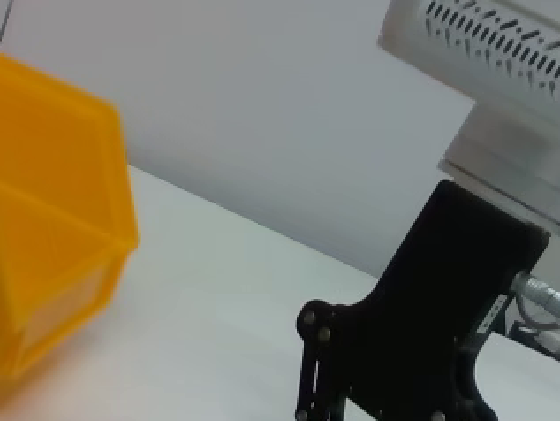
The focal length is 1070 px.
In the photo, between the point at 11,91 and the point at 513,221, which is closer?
the point at 513,221

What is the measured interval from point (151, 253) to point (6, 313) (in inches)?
11.15

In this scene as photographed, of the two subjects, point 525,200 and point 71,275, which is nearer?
point 525,200

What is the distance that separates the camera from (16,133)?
531mm

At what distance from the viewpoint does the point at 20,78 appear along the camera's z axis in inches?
20.68

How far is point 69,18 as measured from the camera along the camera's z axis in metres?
0.843

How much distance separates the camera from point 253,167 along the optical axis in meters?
0.858

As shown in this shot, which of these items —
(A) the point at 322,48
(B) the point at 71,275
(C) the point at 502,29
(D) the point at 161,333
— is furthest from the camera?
(A) the point at 322,48

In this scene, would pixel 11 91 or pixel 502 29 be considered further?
pixel 11 91

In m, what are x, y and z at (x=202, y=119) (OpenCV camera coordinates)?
(-0.062, -0.072, 0.852)

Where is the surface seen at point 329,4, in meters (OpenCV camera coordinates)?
(0.037, -0.154, 0.815)

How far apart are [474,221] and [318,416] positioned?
4.05 inches

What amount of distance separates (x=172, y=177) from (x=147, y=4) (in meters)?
0.138

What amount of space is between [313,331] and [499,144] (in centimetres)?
10.4

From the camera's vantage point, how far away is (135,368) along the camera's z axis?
0.544 m

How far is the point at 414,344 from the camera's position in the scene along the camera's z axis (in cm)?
41.1

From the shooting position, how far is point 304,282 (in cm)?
75.2

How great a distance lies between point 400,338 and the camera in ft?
1.358

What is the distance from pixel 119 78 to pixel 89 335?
340 millimetres

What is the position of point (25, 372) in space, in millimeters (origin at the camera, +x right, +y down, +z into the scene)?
(-120, 76, 500)

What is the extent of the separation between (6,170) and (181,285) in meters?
0.164

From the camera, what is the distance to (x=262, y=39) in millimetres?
829

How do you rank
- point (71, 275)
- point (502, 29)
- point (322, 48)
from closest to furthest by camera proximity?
point (502, 29) → point (71, 275) → point (322, 48)
